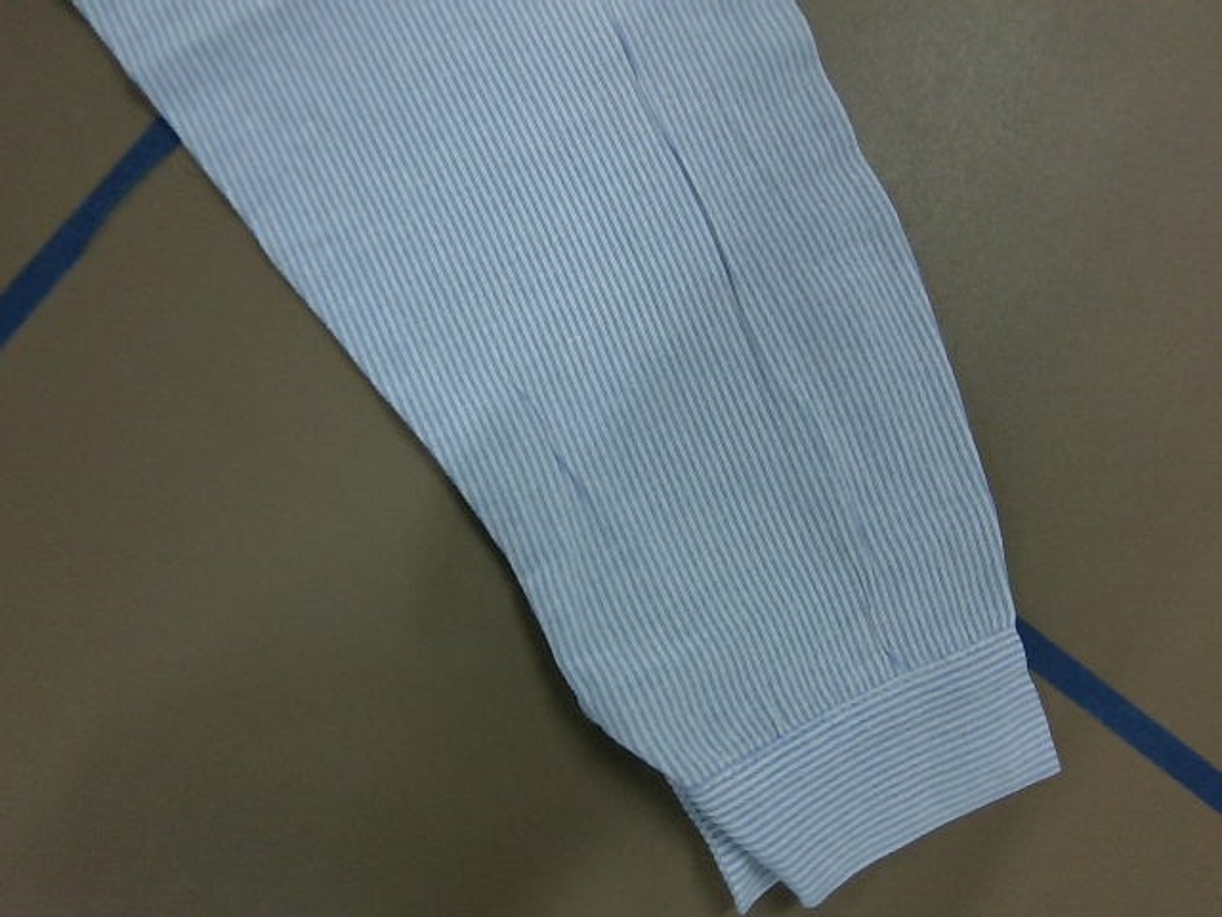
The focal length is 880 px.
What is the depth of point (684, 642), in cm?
23.5
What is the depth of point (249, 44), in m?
0.24
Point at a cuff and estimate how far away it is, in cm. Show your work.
Pixel: (940, 744)
Endpoints: (741, 849), (1038, 696)
Span in pixels = sqrt((1038 - 741)^2 + (849 - 696)^2) = 334 px
True span ≈ 9.3 cm
Depth = focal length * true span / span in pixels = 880 * 9.3 / 334 = 24.5 cm
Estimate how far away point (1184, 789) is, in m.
0.25
